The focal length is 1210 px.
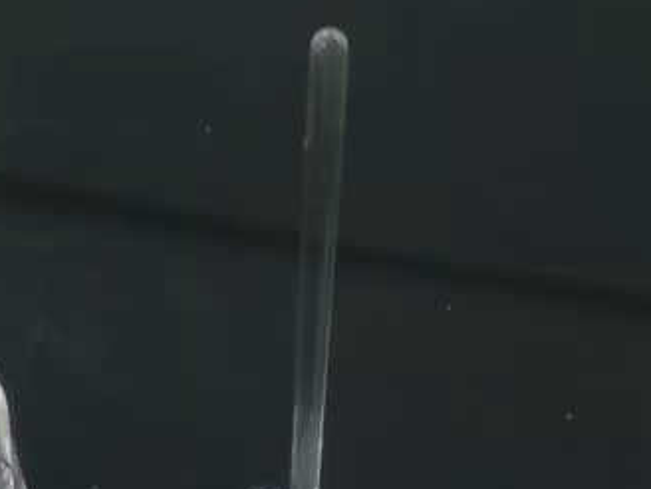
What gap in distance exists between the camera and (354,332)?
518 millimetres

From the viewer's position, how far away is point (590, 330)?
1.713 ft

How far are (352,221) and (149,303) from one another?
0.105m

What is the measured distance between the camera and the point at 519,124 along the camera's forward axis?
62.4 cm

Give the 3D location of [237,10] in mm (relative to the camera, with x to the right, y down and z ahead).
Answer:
(-50, -132, 691)

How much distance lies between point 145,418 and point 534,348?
166 millimetres

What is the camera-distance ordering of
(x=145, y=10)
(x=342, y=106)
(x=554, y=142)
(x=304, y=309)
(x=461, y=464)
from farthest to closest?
(x=145, y=10) > (x=554, y=142) > (x=461, y=464) > (x=304, y=309) > (x=342, y=106)

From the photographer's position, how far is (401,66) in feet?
2.153

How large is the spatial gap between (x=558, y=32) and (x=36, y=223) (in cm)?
31.0

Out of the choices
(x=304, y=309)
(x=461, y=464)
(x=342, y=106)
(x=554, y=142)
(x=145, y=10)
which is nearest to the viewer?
(x=342, y=106)

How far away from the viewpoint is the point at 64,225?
0.562 metres

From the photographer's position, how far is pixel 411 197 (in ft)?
1.905

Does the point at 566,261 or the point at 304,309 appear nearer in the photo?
the point at 304,309

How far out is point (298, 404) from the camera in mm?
308

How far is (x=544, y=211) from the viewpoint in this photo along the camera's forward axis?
0.576 metres

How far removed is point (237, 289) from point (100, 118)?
0.458 ft

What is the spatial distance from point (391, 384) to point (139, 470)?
108mm

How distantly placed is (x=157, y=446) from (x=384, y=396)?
9.3cm

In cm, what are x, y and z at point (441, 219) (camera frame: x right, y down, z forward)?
(5.5, -1.2, 57.1)

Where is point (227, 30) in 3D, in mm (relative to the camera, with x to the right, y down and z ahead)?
(-54, -118, 677)

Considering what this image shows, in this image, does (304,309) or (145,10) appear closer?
(304,309)

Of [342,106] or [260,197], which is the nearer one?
[342,106]

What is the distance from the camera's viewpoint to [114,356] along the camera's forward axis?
50.6 cm
